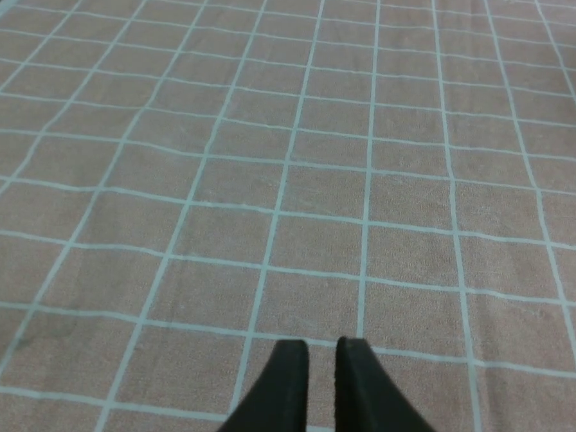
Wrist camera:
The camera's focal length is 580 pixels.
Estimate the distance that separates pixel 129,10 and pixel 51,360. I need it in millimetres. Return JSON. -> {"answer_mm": 332}
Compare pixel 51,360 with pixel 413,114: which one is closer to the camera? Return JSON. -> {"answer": "pixel 51,360"}
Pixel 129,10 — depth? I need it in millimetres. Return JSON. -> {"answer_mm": 481}
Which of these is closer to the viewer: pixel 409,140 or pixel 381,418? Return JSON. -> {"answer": "pixel 381,418"}
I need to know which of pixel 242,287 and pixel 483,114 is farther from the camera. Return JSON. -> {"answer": "pixel 483,114"}
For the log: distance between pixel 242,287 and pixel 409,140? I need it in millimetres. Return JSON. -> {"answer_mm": 162}
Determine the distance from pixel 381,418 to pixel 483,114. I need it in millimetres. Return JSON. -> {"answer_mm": 353}
